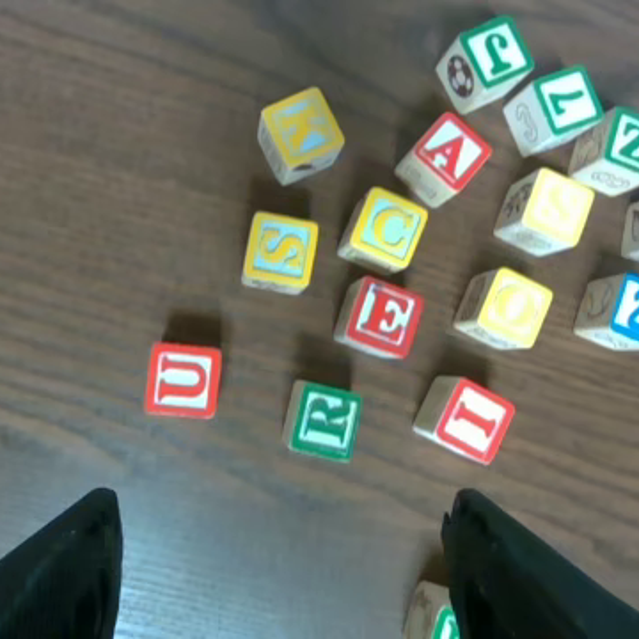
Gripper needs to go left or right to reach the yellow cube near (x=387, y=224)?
Right
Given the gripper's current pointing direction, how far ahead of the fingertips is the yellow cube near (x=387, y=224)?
18.6 centimetres
